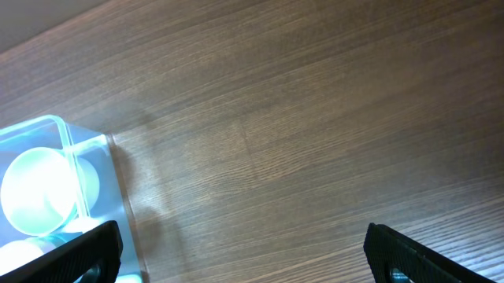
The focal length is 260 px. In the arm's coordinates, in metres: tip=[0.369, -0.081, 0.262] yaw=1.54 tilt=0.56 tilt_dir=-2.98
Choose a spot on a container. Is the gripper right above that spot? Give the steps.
Container: pixel (61, 197)
Where the gripper would land: (273, 186)
Gap right in the picture ~ -0.324 m
Gap up in the picture ~ -0.021 m
Picture right, in the arm's axes = (cos(yaw), sin(yaw)) = (cos(1.54), sin(1.54)) = (0.031, 1.000)
Picture up, in the arm's axes = (-sin(yaw), cos(yaw)) = (-1.000, 0.031)
Move = gap right * picture right + gap up * picture up = -0.324 * (0.031, 1.000) + (-0.021) * (-1.000, 0.031) = (0.011, -0.325) m
Target = tip + move = (0.369, -0.081) + (0.011, -0.325) = (0.380, -0.406) m
Length of the move = sqrt(0.011**2 + (-0.325)**2) = 0.325 m
Lined up (within 0.02 m)? 0.325 >= 0.02, so no
